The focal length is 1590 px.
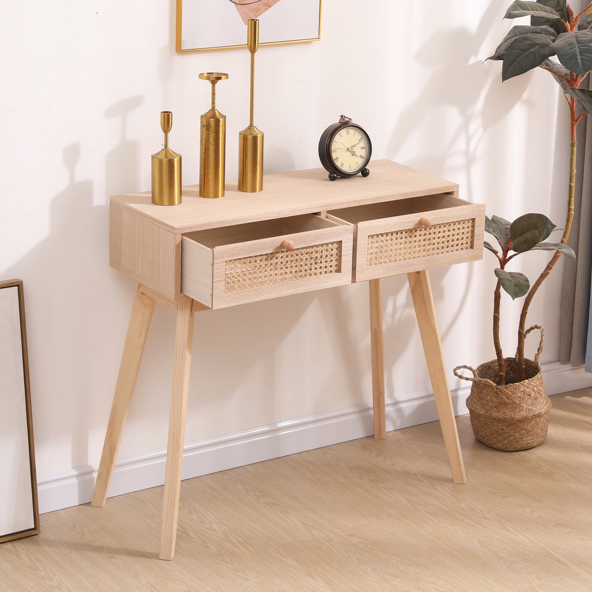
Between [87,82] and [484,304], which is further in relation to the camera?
[484,304]

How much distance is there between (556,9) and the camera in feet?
14.3

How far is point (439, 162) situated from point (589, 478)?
1012mm

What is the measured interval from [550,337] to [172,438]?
2185mm

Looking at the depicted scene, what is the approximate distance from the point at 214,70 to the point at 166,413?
946mm

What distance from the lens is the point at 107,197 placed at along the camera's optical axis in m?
3.81

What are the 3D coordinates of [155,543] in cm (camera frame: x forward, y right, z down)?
(382, -34, 60)

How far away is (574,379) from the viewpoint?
5.55 metres

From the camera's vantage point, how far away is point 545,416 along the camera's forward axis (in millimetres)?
4709

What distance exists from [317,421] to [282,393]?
0.62ft

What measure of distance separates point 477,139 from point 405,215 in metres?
1.09

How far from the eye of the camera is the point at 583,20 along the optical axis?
4341 millimetres

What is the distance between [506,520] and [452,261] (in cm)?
68

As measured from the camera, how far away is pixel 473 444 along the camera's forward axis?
482 centimetres

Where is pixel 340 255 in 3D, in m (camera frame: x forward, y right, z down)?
(3.60, 0.10, -0.09)

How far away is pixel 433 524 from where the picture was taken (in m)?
4.01

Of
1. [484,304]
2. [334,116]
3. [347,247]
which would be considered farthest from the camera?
[484,304]

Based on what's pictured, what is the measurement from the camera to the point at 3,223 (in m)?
3.61

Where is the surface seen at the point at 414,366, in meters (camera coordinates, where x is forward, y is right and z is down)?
(4.99, 0.37, 0.22)

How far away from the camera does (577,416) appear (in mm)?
5164

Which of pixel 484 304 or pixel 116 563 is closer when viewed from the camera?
pixel 116 563

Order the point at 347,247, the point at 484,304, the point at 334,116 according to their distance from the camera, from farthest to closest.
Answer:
1. the point at 484,304
2. the point at 334,116
3. the point at 347,247

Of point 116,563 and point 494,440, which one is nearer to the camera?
point 116,563
